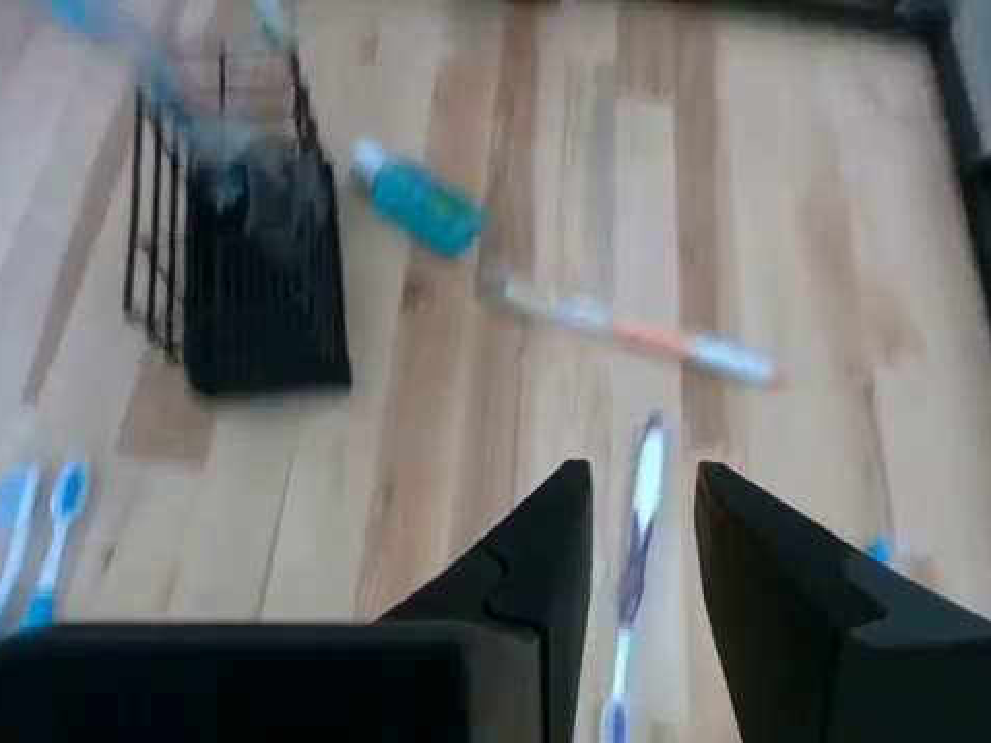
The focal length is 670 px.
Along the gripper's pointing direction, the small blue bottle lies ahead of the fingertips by 323 mm.
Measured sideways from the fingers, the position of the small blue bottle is 100 mm to the left.
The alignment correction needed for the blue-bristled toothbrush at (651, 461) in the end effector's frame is 30 mm to the right and 130 mm down.
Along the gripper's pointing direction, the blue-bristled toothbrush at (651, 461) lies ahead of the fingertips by 254 mm.
